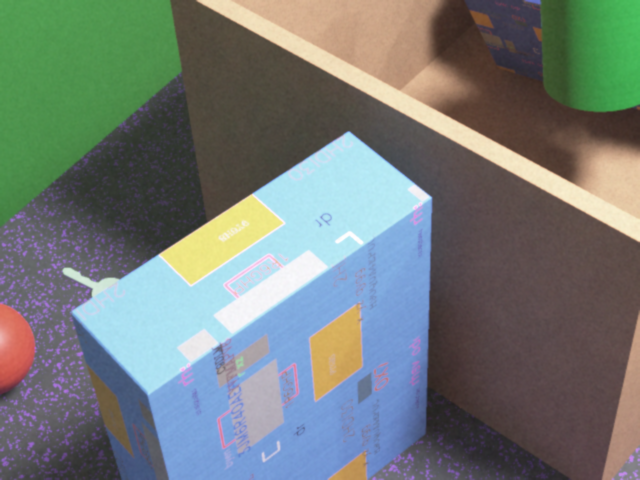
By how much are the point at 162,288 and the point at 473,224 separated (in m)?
0.166

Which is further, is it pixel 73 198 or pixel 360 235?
pixel 73 198

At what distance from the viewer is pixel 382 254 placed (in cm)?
64.2

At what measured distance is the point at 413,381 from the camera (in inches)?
29.44

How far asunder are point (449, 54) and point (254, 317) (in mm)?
458

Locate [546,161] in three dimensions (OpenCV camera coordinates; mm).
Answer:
(155, -54, 933)

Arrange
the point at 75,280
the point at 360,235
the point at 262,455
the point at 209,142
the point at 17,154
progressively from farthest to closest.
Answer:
the point at 17,154 > the point at 75,280 > the point at 209,142 > the point at 262,455 > the point at 360,235

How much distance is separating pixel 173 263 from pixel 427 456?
243 millimetres

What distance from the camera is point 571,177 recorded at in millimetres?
923

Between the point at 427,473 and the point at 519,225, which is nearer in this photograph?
the point at 519,225

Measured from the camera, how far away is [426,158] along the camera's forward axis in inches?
26.57

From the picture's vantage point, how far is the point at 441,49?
3.296ft

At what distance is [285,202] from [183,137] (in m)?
0.340

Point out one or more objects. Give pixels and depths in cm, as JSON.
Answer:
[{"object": "box", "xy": [274, 332], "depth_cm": 61.7}]

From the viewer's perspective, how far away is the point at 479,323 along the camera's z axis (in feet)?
2.425

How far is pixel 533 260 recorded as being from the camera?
66.9 centimetres

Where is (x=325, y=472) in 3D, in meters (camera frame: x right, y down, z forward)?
(0.003, 0.126, 0.740)

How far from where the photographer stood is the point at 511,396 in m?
0.765
